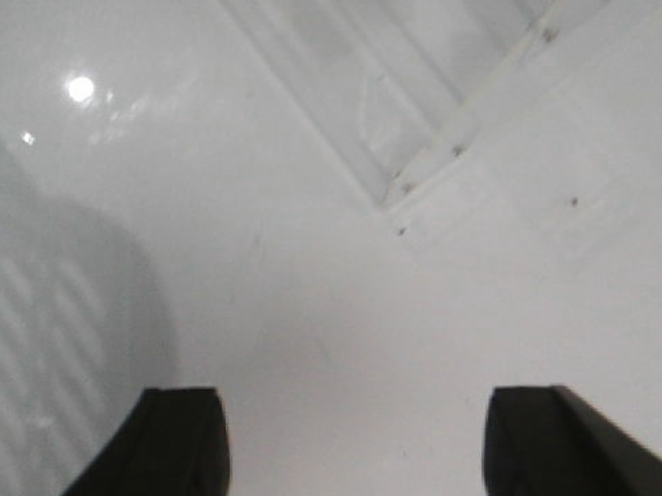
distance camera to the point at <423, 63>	356 mm
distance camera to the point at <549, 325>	322 mm
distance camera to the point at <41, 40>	347 mm
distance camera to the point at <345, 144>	341 mm
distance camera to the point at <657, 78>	361 mm
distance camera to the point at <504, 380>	314 mm
